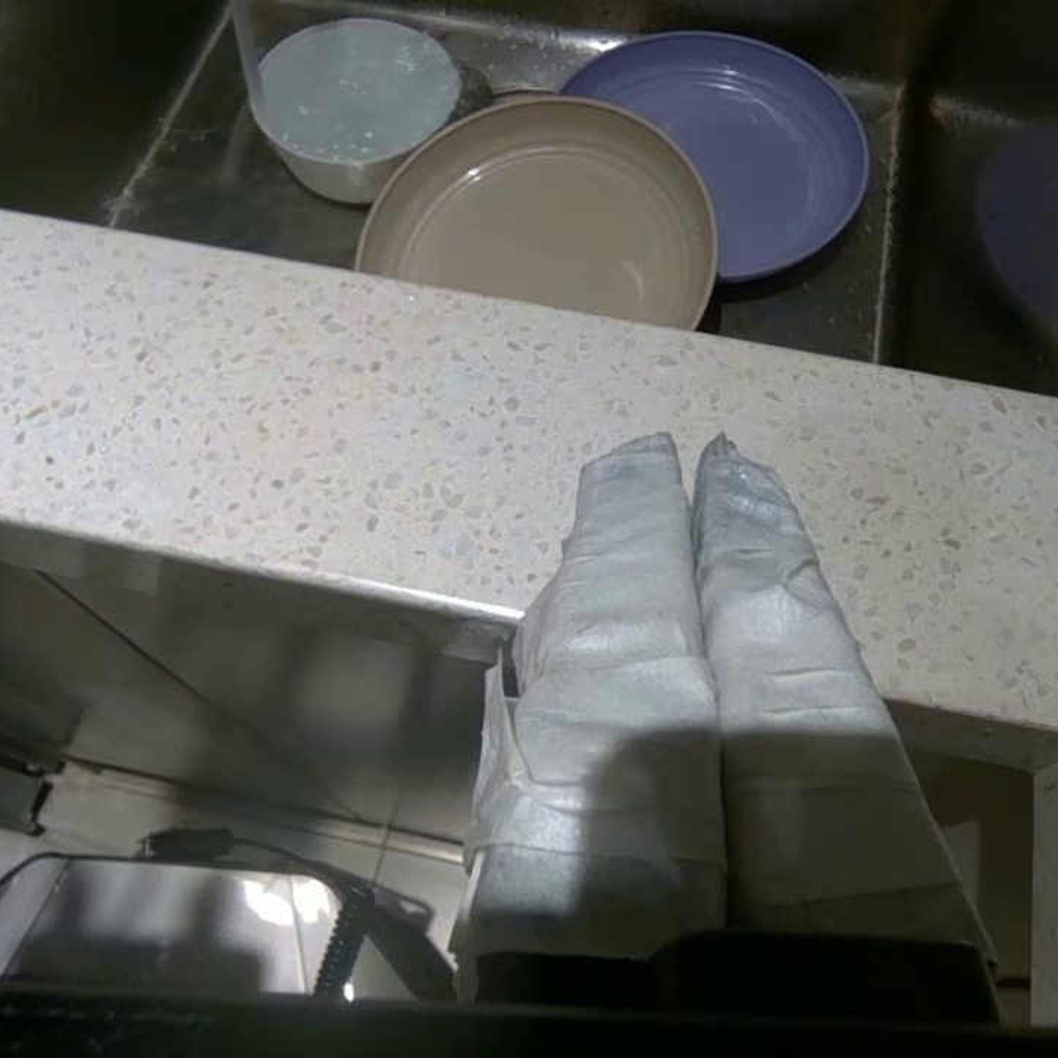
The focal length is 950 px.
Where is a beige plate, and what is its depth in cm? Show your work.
Position in the image: (544, 207)
Endpoints: (397, 172), (714, 229)
Size in pixels = sqrt((714 - 397)^2 + (229 - 172)^2) = 322 px
Real size: about 17.9 cm
Depth = focal length * real size / size in pixels = 950 * 17.9 / 322 = 52.8 cm
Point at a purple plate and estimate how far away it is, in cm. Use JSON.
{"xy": [739, 100], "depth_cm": 60.5}
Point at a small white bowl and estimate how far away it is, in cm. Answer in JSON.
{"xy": [354, 97], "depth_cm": 56.3}
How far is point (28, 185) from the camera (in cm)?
51.1
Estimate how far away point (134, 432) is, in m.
0.256
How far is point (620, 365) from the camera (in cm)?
26.9
